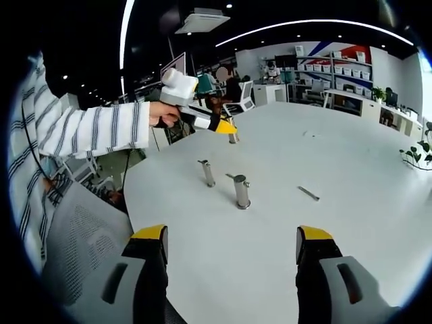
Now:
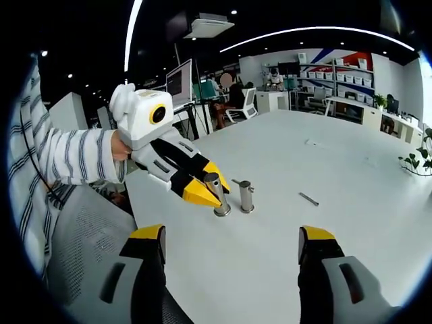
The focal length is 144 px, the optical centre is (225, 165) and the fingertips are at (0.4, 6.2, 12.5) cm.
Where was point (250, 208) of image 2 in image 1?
[247, 203]
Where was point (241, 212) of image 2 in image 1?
[237, 208]
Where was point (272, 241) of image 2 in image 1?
[269, 239]
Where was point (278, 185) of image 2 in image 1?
[275, 178]
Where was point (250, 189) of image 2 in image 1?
[245, 184]
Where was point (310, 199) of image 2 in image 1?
[309, 193]
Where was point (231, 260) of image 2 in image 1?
[228, 259]
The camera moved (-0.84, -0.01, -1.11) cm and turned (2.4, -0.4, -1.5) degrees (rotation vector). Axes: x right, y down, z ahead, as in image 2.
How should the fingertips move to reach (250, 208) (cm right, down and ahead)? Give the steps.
Match in image 1: (247, 203)
Lens distortion: small
Without the rotation = (247, 203) rotated by (-2.4, 0.4, 1.5) degrees = (247, 210)
Disparity in x = 247 - 250 = -3 px, too small to triangulate
Depth by eye ~ 25.9 cm
Right of the camera ~ 4.8 cm
Down from the camera ~ 8.1 cm
Offset = (right, down, depth) - fingertips = (4.8, 8.1, 25.9) - (0.4, 6.2, 12.5) = (4.4, 1.9, 13.4) cm
Would closing now pinch that exact spot? no
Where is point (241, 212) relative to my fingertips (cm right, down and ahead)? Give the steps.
Match in image 1: (237, 208)
Lens distortion: small
Without the rotation = (237, 208) rotated by (-2.4, 0.4, 1.5) degrees = (237, 215)
Disparity in x = 237 - 241 = -4 px, too small to triangulate
Depth by eye ~ 26.6 cm
Right of the camera ~ 3.1 cm
Down from the camera ~ 9.0 cm
Offset = (right, down, depth) - fingertips = (3.1, 9.0, 26.6) - (0.4, 6.2, 12.5) = (2.7, 2.8, 14.1) cm
Would closing now pinch that exact spot? no
